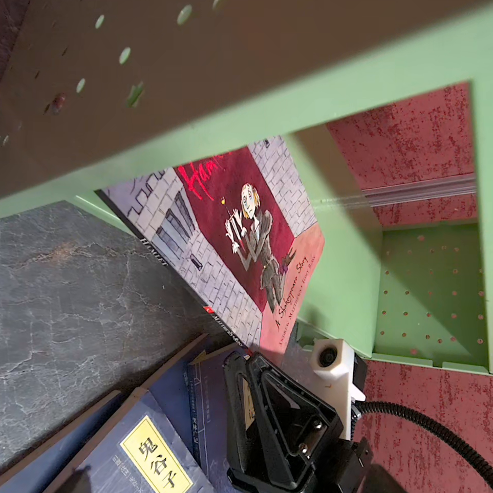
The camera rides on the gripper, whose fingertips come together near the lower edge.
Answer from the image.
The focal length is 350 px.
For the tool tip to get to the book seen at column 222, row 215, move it 0.00 meters left, 0.03 meters up and 0.15 meters forward.
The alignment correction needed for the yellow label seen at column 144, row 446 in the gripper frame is 0.07 meters left and 0.16 meters down.
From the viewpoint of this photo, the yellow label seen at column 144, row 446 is 0.30 meters away.
